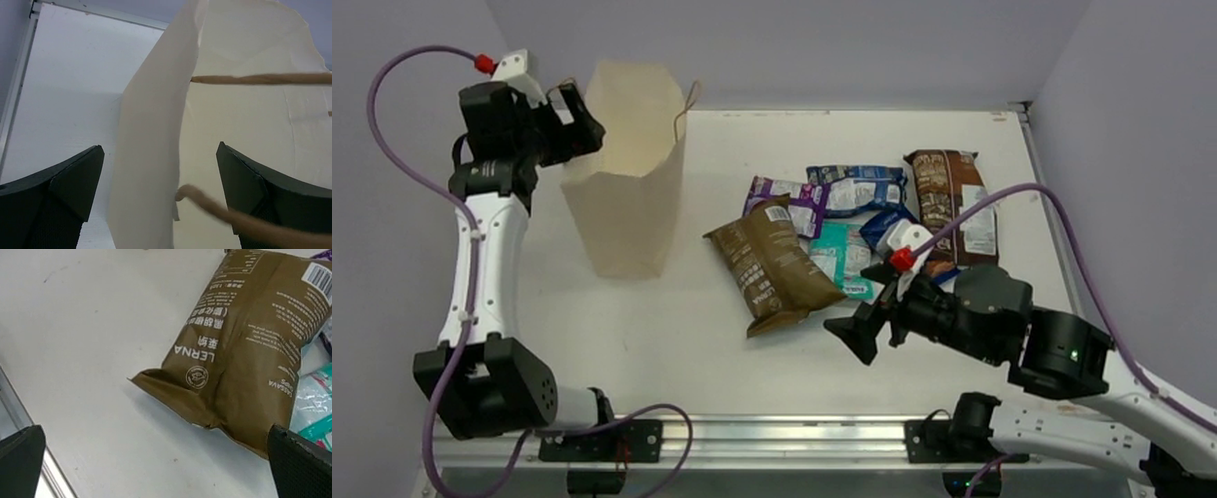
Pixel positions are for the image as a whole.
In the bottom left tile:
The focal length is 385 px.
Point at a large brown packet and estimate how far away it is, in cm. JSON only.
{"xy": [261, 349], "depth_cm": 37.8}
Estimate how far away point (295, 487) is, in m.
0.119
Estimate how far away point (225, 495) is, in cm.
42.0
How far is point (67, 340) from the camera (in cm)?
51.1
